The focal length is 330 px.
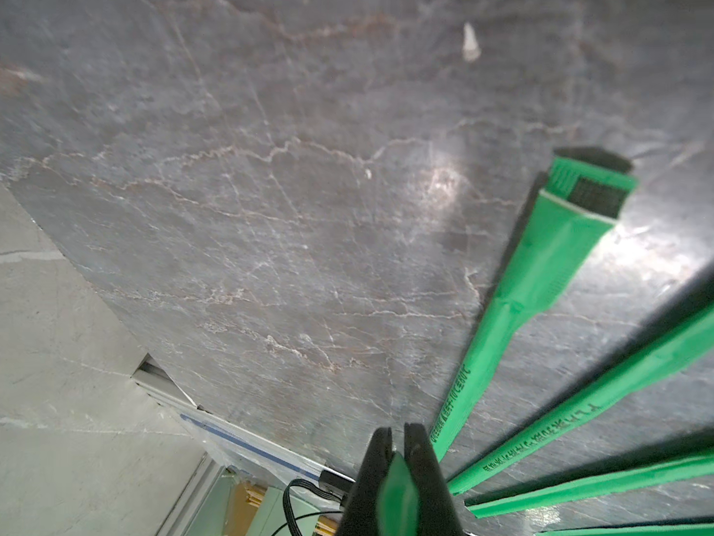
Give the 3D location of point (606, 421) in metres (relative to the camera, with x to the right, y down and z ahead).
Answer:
(0.083, 0.048, 0.100)

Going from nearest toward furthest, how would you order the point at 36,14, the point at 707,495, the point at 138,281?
the point at 36,14
the point at 707,495
the point at 138,281

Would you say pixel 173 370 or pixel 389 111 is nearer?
pixel 389 111

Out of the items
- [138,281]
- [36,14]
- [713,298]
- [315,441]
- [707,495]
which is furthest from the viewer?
[315,441]

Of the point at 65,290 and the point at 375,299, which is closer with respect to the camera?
the point at 375,299

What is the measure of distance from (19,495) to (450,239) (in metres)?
0.42

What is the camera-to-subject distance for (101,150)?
4.42 inches

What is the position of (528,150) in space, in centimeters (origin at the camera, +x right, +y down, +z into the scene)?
(3.1, -2.0, 5.5)

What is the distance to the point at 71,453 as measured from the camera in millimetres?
348

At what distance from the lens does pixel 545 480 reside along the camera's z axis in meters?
0.15

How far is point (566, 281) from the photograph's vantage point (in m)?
0.07

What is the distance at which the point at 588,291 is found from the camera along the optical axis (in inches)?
2.73

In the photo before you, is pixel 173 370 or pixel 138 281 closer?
pixel 138 281

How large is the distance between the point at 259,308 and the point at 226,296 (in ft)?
0.06

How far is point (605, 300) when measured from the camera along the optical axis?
0.07 m

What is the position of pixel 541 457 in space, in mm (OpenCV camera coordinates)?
(82, 78, 137)

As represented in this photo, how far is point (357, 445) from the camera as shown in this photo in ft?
0.77

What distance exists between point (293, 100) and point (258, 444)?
1.231 ft

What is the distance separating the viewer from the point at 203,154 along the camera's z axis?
0.09 metres

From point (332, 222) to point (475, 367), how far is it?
6.1cm

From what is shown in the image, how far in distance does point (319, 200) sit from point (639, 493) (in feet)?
0.55

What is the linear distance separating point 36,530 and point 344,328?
1.336 feet

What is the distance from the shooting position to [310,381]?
7.19 inches
